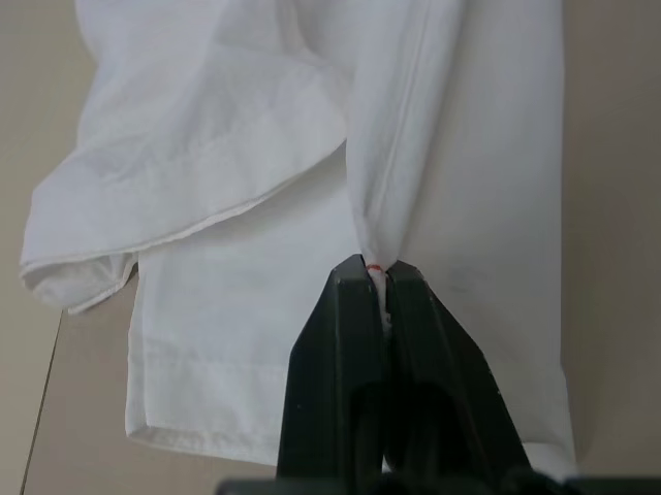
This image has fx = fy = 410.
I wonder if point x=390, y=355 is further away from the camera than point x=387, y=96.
No.
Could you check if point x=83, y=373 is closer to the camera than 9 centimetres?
No.
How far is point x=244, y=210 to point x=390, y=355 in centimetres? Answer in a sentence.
That's roughly 8.3 centimetres.
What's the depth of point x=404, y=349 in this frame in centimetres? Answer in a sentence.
The depth is 6.5 centimetres.
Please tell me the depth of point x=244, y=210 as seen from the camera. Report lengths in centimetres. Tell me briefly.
Somewhere near 13.6 centimetres.
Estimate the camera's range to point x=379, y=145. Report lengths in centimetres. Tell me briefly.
Close to 9.5 centimetres.
